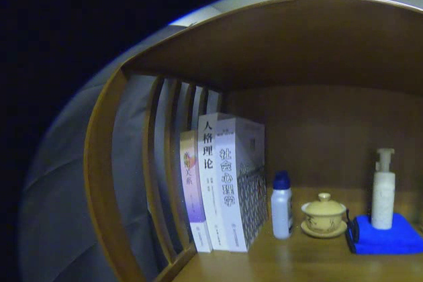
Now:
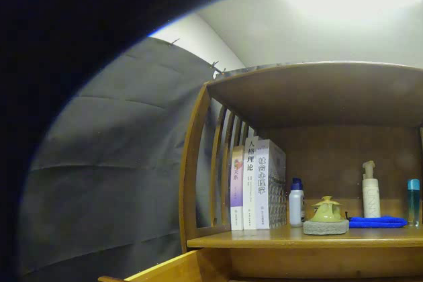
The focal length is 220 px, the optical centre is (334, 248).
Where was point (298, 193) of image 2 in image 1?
[284, 194]
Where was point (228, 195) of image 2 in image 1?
[183, 205]
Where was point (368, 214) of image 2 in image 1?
[377, 221]
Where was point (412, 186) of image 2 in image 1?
out of view
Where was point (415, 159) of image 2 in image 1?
out of view
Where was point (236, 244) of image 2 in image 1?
out of view
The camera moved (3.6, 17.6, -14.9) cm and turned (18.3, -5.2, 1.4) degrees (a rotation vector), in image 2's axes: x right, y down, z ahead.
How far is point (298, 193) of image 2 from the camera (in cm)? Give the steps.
In image 1: (284, 194)
Lens distortion: too large to triangulate
Depth ≈ 52.6 cm
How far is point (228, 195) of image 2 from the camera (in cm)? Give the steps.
In image 1: (183, 205)
Lens distortion: too large to triangulate
Depth ≈ 46.8 cm
